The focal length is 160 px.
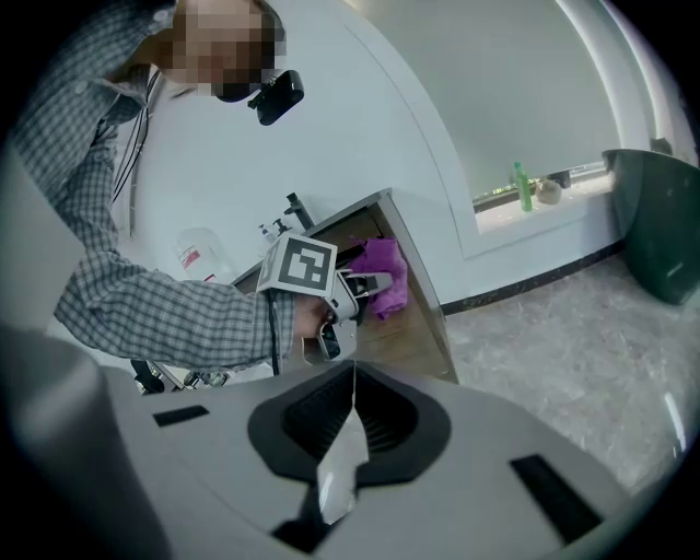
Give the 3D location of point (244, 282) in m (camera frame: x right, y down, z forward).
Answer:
(-0.322, 0.009, 0.438)

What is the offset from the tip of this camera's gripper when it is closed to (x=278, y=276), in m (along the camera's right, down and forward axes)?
(-0.068, -0.057, 0.052)

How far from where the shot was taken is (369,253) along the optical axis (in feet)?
0.845

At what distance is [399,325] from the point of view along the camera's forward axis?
1.239 feet

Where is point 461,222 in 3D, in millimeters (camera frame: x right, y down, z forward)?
(485, -257, 643)

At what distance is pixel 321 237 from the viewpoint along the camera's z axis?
314 millimetres

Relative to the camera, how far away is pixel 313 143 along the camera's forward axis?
59.2 centimetres

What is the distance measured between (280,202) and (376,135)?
1.827 feet

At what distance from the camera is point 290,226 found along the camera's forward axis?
32.69 inches

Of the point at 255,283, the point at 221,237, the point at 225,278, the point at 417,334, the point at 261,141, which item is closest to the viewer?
the point at 417,334

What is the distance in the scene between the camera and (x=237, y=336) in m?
0.152

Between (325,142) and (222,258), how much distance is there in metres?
1.102

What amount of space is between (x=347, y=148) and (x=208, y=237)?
3.888ft

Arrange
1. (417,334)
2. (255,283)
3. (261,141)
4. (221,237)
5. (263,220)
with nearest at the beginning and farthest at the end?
(417,334)
(255,283)
(261,141)
(263,220)
(221,237)

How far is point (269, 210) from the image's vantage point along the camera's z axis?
80.2cm

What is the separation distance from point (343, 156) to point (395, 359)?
0.784 metres

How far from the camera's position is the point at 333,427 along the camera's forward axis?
80mm

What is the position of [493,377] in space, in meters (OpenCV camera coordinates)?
(0.598, 0.418, 0.512)

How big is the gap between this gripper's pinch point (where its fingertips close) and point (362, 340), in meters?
0.332

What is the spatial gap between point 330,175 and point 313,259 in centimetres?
65.4

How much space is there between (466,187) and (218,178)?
133.8 centimetres

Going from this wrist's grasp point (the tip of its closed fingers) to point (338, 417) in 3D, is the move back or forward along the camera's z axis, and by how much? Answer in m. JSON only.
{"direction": "back", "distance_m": 0.021}

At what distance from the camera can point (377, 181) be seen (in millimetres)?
633

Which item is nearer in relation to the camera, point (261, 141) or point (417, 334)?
point (417, 334)

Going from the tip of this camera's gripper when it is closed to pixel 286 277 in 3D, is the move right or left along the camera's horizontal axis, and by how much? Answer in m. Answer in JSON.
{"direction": "left", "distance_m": 0.061}

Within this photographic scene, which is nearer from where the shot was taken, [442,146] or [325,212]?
[442,146]

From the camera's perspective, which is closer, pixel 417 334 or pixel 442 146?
pixel 417 334
